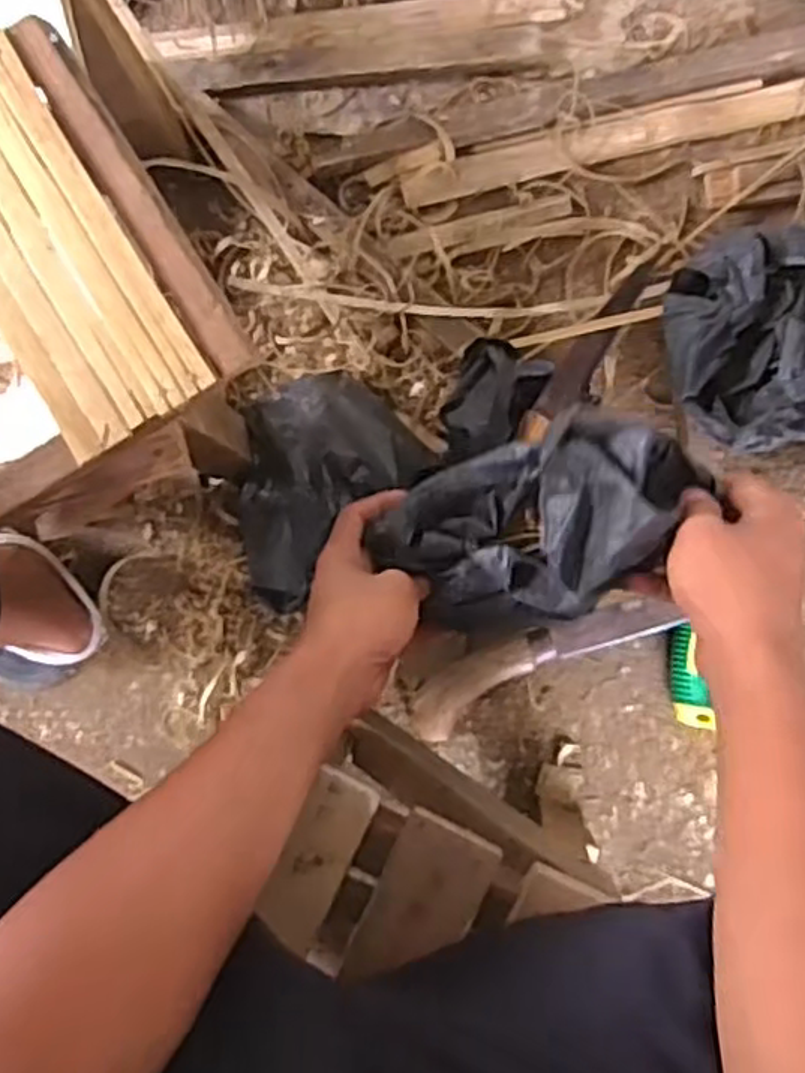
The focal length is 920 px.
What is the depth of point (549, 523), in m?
0.48
